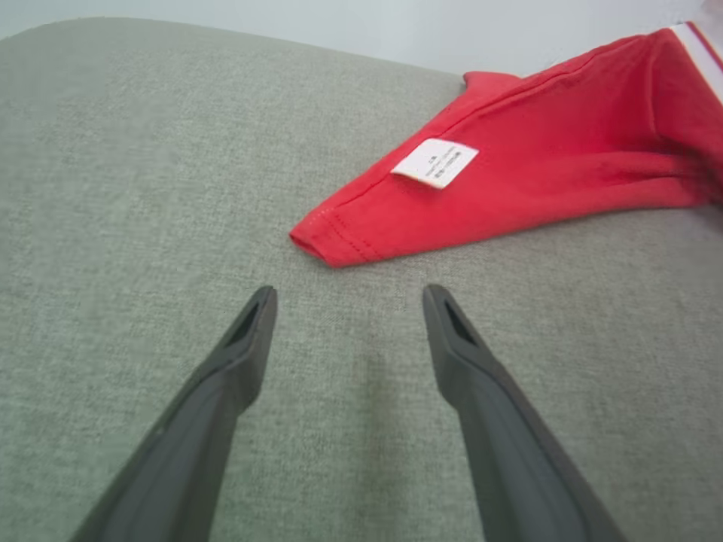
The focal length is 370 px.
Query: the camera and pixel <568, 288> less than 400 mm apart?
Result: yep
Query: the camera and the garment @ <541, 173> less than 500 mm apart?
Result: yep
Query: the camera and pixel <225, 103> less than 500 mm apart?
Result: yep
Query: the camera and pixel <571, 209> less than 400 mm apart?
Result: yep
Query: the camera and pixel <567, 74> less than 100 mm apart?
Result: nope
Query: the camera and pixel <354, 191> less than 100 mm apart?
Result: nope
